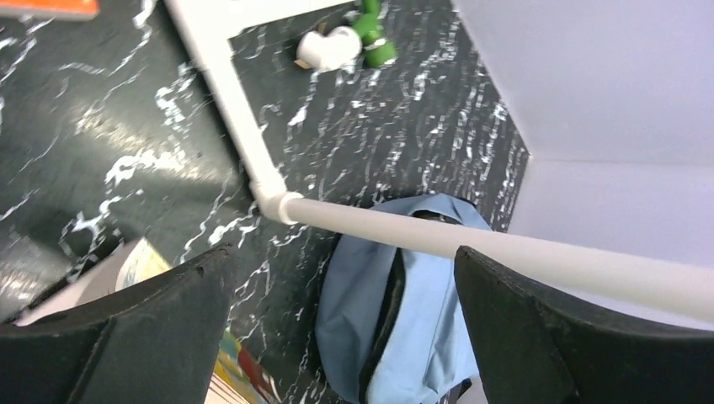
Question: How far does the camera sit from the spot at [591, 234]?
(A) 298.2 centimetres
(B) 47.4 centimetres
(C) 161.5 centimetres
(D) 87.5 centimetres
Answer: (D) 87.5 centimetres

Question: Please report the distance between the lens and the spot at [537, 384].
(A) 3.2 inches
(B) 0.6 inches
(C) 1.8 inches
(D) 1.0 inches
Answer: (A) 3.2 inches

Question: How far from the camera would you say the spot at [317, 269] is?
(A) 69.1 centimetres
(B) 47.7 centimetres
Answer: (B) 47.7 centimetres

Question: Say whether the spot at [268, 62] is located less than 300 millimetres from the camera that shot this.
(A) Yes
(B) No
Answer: (B) No

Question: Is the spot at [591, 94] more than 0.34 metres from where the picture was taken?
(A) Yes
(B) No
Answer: (A) Yes

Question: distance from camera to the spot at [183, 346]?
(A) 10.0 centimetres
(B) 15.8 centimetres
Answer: (A) 10.0 centimetres

